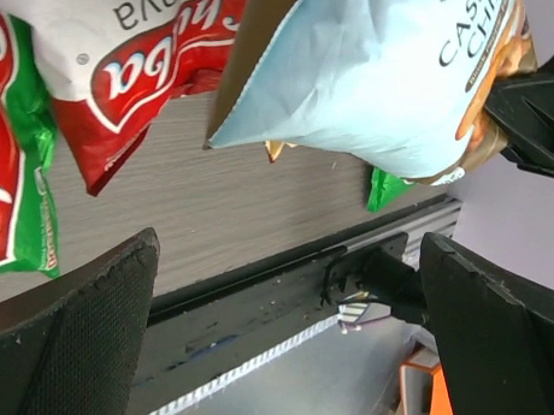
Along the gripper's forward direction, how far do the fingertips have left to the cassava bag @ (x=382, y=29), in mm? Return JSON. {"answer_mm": 67}
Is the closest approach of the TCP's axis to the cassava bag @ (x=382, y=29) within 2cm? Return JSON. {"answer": false}
